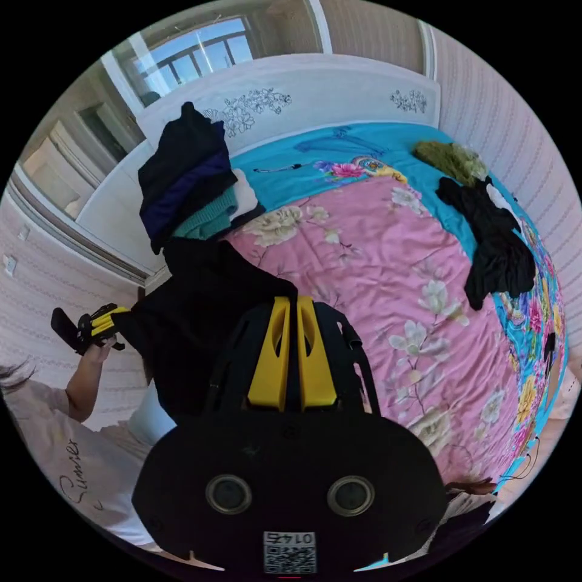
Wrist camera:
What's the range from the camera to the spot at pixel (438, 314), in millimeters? 348 millimeters
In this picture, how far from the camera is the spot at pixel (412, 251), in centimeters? 40.6 centimeters
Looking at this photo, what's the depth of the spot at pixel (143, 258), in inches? 44.8 inches
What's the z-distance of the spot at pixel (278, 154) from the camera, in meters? 0.687 meters
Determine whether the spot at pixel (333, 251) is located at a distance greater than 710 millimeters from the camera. no
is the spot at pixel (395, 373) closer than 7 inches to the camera no
